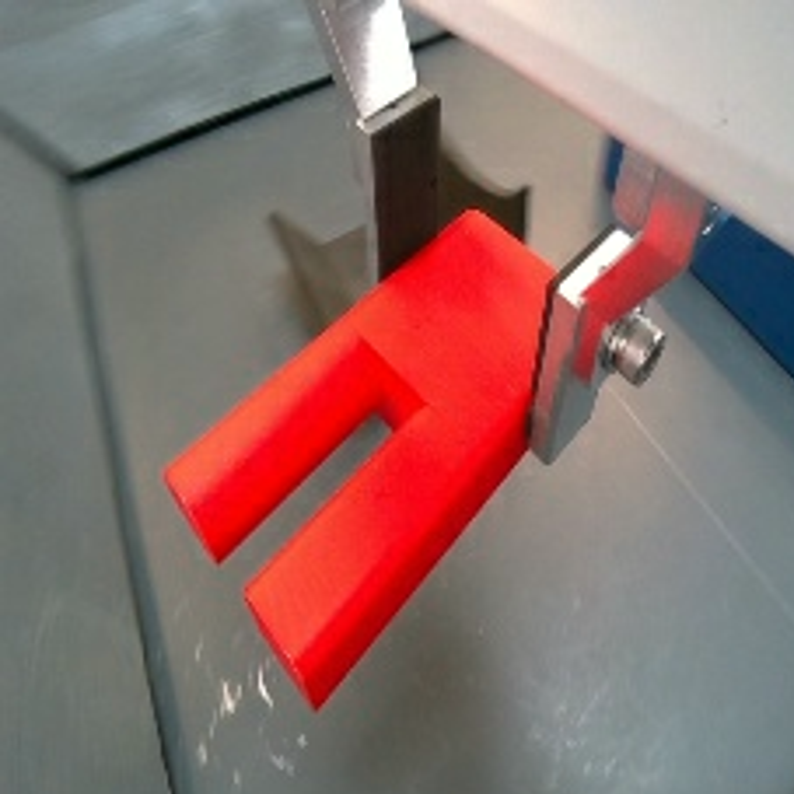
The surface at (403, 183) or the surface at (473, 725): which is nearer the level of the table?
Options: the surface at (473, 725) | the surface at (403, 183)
the surface at (473, 725)

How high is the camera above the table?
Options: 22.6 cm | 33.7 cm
22.6 cm

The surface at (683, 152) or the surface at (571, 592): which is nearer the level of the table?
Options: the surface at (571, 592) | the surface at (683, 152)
the surface at (571, 592)

